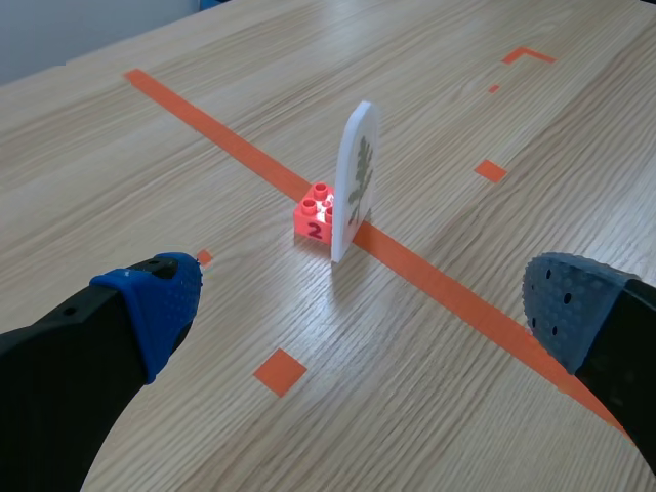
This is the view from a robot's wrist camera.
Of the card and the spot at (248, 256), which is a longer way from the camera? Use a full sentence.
From the camera's viewpoint, the farther of the card and the spot at (248, 256) is the spot at (248, 256).
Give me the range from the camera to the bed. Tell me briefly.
There isn't a bed in this view.
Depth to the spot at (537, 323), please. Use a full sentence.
The z-distance from the camera to the spot at (537, 323) is 10.2 cm.
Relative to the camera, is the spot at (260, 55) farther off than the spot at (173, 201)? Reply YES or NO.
YES
